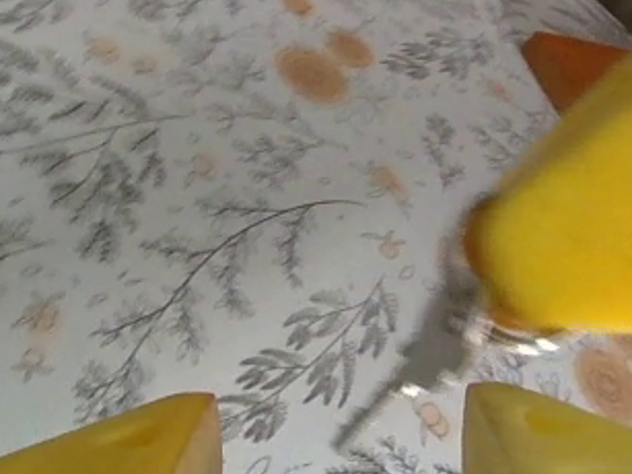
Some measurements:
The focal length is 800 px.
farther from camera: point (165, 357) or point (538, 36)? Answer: Point (538, 36)
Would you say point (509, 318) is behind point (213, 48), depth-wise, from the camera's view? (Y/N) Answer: N
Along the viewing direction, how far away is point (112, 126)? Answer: 317 mm
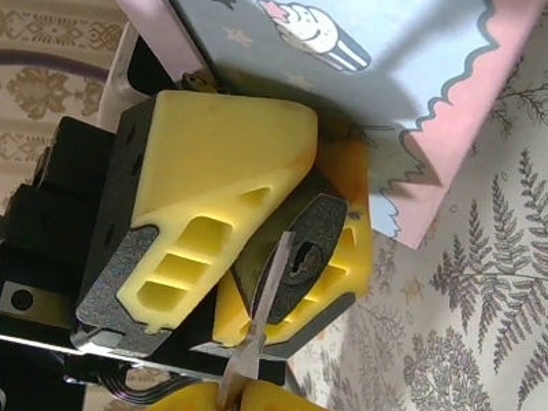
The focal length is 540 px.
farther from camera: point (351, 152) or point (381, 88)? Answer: Point (351, 152)
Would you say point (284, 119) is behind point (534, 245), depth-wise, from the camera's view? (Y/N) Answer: N
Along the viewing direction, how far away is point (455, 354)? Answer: 260 mm
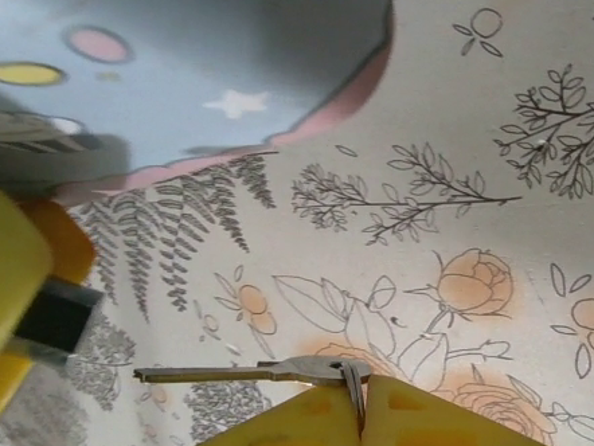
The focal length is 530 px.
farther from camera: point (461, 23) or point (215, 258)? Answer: Point (215, 258)
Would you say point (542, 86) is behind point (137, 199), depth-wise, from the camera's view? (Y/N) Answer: N
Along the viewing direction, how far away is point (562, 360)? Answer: 112 mm
